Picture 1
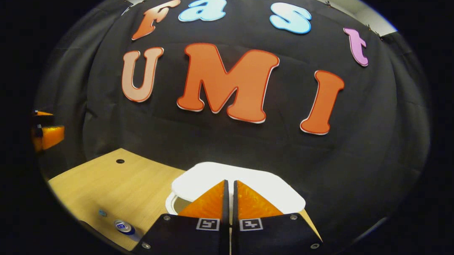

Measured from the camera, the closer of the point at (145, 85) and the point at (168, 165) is the point at (145, 85).
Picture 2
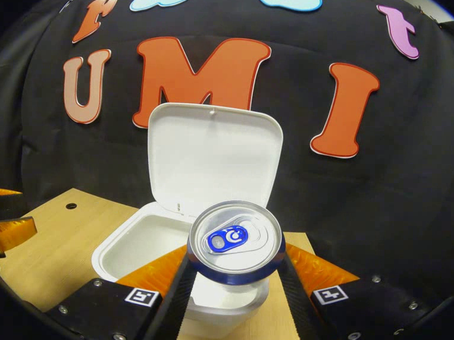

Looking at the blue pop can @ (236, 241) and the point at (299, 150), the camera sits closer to the blue pop can @ (236, 241).
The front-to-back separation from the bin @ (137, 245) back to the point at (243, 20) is seventy-five millimetres.
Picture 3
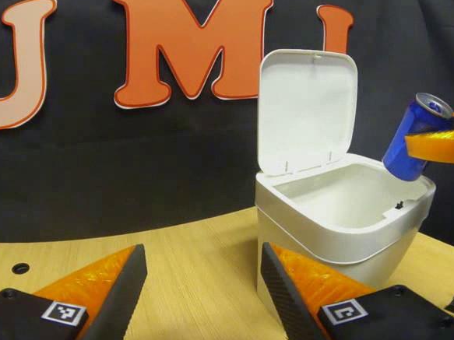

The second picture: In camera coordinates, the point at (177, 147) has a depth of two hundred seventy-seven millimetres.
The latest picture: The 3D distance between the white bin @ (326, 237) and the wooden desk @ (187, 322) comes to three hundred twenty-three millimetres.
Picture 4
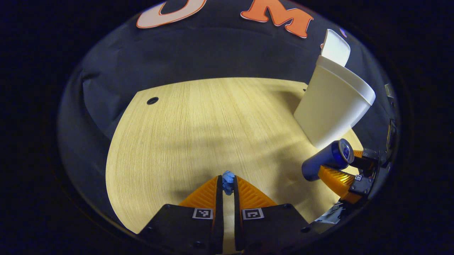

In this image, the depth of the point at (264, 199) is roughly eighty-seven millimetres.
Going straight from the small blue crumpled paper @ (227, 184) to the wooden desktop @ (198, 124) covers two hundred twenty millimetres.
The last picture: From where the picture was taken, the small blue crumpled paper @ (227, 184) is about one hundred thirty-four millimetres away.
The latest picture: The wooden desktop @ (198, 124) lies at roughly three hundred fourteen millimetres from the camera.
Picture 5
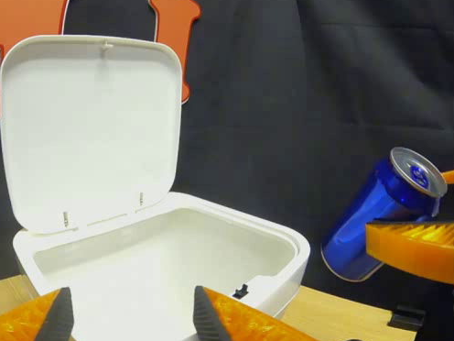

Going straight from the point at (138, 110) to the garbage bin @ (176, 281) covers two hundred fifty-one millimetres.
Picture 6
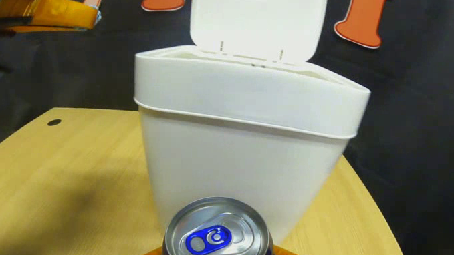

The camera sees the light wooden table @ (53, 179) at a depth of three hundred sixty-one millimetres.
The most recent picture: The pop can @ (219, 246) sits ninety-seven millimetres from the camera.
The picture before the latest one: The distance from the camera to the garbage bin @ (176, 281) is three hundred fifty-nine millimetres.
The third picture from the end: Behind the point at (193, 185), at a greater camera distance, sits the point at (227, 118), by one hundred twenty-five millimetres.
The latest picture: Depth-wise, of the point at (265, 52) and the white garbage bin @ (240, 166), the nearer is the white garbage bin @ (240, 166).
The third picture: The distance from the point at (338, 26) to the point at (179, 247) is eight hundred twenty-seven millimetres.
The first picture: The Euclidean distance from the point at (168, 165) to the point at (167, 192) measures two hundred thirty-three millimetres.
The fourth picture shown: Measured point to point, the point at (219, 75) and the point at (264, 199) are five hundred thirty-five millimetres apart.
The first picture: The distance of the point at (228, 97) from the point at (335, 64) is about five hundred twenty-one millimetres.
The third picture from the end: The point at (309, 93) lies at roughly two hundred sixty-three millimetres from the camera.
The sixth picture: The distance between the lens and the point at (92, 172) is four hundred eleven millimetres.
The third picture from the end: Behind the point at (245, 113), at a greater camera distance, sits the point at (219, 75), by one hundred twenty millimetres.
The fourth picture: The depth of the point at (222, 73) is four hundred sixty-five millimetres.
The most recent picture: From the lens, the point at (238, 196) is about two hundred eight millimetres away.
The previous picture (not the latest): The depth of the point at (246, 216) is two hundred ninety-six millimetres.
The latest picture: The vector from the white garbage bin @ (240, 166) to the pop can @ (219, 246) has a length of ninety-eight millimetres.
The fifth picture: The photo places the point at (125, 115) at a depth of two hundred seventy-three millimetres.
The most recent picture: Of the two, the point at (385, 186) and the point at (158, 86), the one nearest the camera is the point at (158, 86).
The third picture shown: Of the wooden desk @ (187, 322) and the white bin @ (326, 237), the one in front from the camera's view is the white bin.
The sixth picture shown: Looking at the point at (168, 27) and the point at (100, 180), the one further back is the point at (168, 27).
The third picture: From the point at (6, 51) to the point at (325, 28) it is seven hundred ninety-eight millimetres.
